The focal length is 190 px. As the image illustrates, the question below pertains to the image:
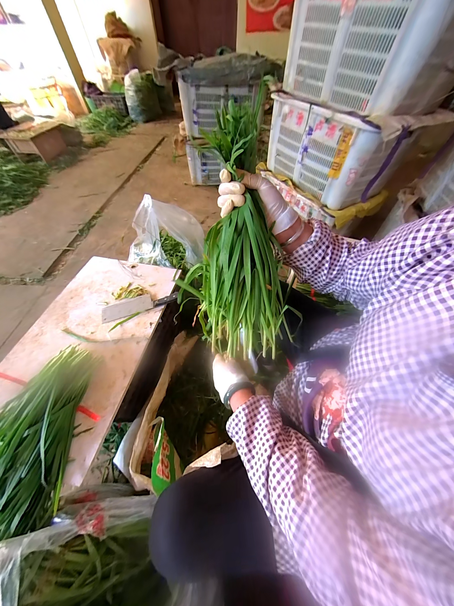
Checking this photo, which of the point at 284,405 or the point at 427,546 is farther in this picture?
the point at 284,405

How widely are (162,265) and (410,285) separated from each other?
0.779 meters

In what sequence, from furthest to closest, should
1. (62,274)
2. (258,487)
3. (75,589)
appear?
(62,274) → (75,589) → (258,487)

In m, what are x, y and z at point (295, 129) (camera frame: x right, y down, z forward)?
(0.377, -0.956, 1.064)

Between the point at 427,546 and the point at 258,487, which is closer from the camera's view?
the point at 427,546

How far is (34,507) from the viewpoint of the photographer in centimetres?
40.7

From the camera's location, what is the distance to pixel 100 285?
76.5cm

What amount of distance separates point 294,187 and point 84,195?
2261 mm

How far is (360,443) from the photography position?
22.7cm

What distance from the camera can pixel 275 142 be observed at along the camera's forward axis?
1242 mm

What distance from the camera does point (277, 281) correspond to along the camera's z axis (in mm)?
362

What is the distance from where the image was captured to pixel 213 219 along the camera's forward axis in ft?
5.669

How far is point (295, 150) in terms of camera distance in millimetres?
1110

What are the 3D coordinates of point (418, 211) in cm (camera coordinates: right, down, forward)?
(112.1, -53.9, 112.9)

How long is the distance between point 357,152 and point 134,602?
1523 millimetres

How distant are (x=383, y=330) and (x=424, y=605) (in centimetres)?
21.3

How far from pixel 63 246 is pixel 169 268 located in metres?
1.277

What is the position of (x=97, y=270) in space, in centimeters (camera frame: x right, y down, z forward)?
(-54.3, -13.8, 81.0)

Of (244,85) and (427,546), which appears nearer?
(427,546)

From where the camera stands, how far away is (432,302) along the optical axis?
0.199 metres

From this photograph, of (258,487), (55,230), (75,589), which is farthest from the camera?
(55,230)

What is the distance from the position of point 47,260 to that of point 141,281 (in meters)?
1.104

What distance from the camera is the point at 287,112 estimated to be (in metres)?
1.070
